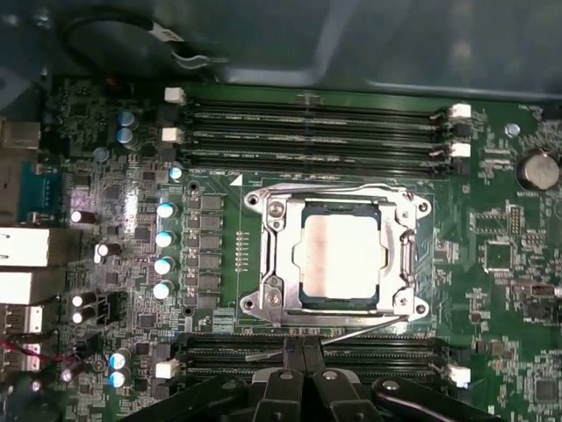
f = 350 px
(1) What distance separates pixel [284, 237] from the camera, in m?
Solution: around 0.185 m
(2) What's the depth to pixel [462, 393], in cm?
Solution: around 17.5 cm
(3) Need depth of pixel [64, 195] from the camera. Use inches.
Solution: around 7.3 in
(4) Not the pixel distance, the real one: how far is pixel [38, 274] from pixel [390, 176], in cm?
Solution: around 18.4 cm
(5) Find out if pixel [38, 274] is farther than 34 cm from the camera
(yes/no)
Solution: no
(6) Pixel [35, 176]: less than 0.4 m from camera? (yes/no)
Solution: yes
